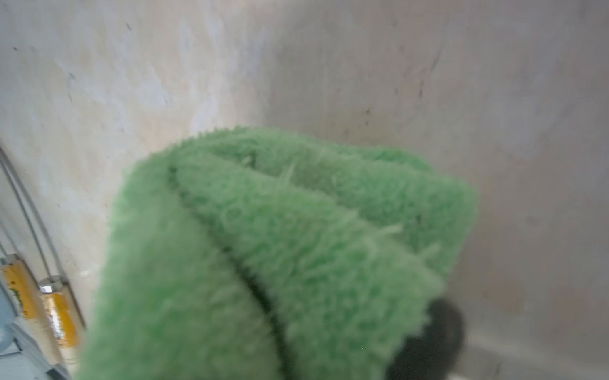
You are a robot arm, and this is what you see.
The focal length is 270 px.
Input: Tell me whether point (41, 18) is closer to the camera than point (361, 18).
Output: No
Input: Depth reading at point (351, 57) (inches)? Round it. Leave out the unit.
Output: 3
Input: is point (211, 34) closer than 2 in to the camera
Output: No
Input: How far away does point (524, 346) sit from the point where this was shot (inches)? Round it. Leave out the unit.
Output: 3
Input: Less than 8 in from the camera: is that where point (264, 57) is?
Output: Yes
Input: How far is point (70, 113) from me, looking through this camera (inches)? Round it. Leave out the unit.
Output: 7
